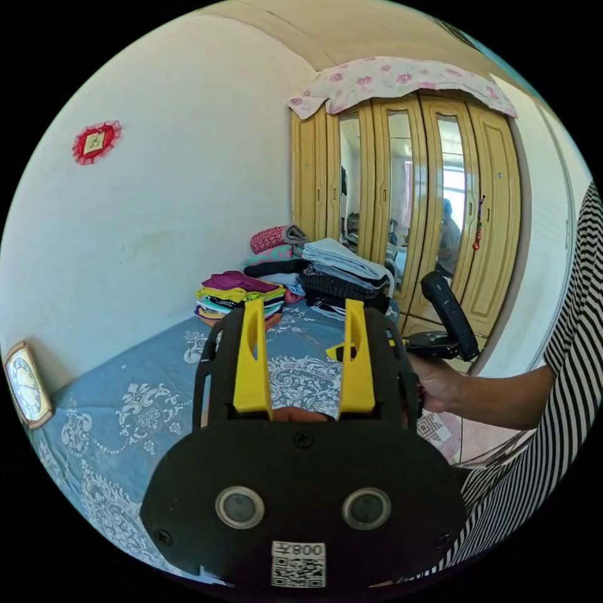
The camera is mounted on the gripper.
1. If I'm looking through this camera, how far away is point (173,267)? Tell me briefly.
91.5 centimeters, roughly.
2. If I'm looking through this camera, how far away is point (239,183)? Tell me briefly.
110.5 centimeters, roughly.
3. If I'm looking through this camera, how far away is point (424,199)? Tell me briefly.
101.6 centimeters, roughly.
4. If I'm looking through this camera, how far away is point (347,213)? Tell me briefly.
140.0 centimeters, roughly.
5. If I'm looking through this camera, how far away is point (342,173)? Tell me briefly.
122.9 centimeters, roughly.
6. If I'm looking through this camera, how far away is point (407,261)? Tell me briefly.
131.1 centimeters, roughly.
